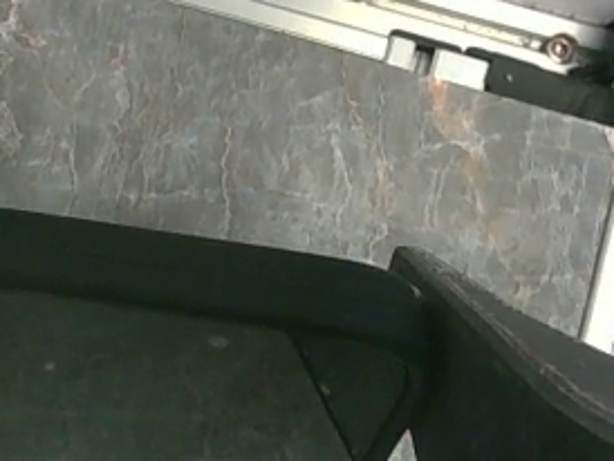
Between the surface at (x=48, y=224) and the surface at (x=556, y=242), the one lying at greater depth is the surface at (x=556, y=242).
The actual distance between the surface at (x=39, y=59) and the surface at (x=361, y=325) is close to 24.2 centimetres.
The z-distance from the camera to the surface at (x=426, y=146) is 33.0 centimetres.
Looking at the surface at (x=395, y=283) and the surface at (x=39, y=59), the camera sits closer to the surface at (x=395, y=283).
